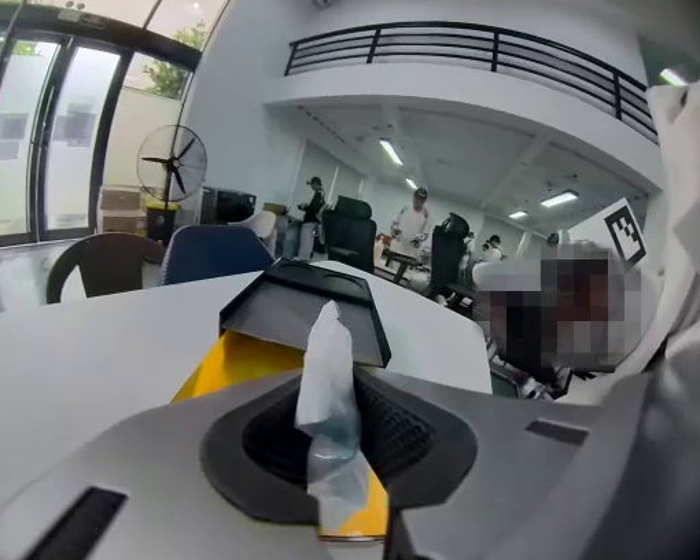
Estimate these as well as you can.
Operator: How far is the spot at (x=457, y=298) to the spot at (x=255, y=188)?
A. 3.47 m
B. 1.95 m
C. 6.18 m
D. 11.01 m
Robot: A. 3.47 m
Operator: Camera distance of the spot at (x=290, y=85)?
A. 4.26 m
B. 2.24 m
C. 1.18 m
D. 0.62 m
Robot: B. 2.24 m
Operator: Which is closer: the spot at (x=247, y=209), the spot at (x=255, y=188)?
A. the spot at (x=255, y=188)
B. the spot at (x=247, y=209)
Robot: B. the spot at (x=247, y=209)
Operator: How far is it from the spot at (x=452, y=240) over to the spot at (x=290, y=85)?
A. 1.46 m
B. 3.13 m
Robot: B. 3.13 m
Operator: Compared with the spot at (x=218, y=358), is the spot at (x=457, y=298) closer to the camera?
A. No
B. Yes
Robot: A. No
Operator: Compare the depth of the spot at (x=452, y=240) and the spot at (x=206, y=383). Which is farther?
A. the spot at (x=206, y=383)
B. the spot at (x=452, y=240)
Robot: B. the spot at (x=452, y=240)
